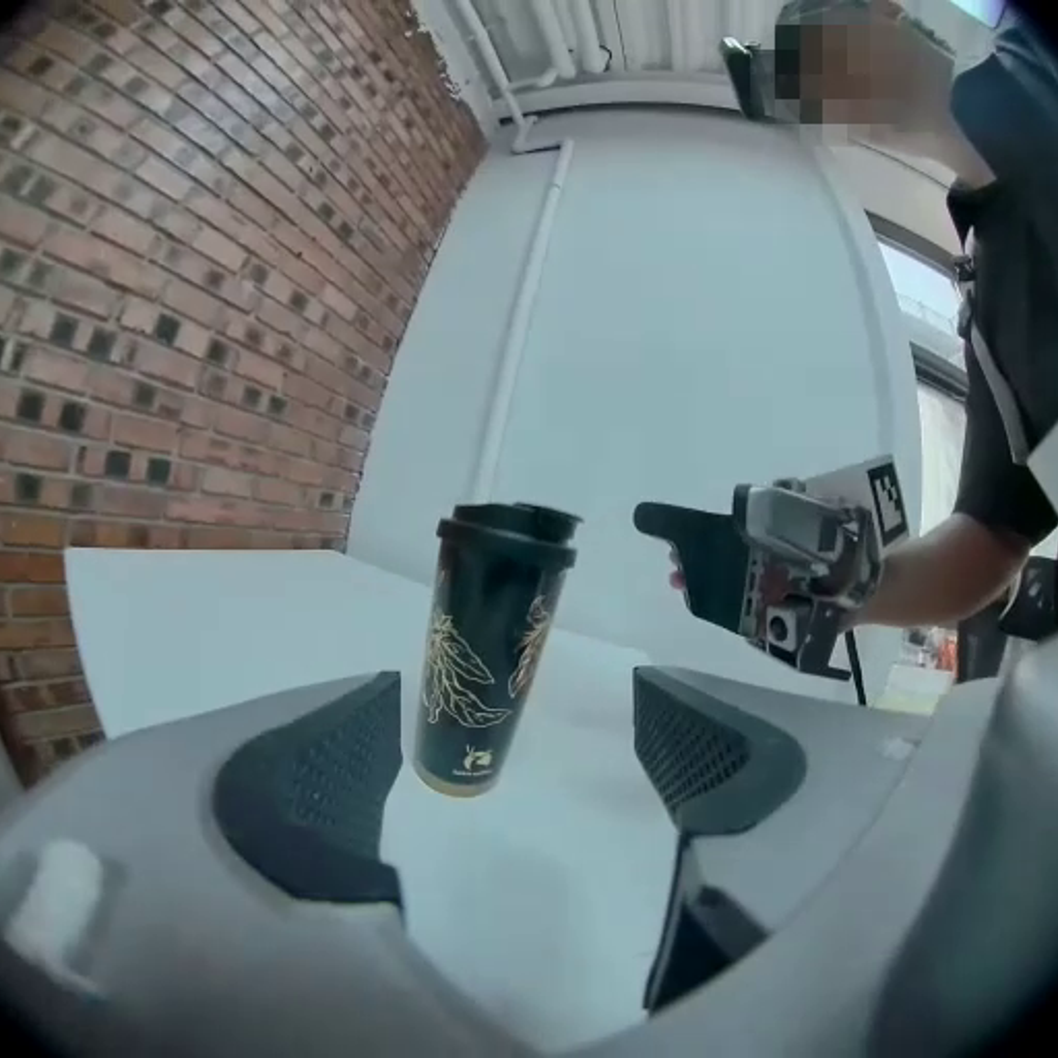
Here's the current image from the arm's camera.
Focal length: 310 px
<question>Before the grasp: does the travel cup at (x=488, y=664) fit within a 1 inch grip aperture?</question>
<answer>no</answer>
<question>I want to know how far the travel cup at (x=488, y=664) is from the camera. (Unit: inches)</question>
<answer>6.2 inches</answer>
